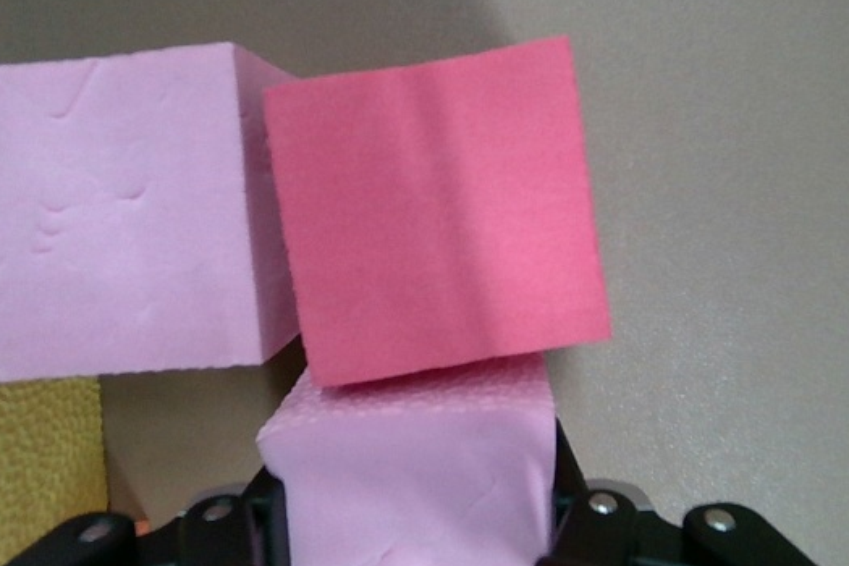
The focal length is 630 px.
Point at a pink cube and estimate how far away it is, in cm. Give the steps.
Location: (408, 482)
Edge pixels: (286, 493), (553, 477)
Apparent span = √((553 − 286)² + (493 − 477)²) = 267 px
Real span ≈ 5.1 cm
Depth = focal length × real span ÷ apparent span = 630 × 5.1 ÷ 267 = 12.0 cm
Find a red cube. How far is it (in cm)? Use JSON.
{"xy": [434, 206], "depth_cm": 11.4}
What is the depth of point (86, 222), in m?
0.12
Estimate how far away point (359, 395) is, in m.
0.12
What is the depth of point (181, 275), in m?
0.12
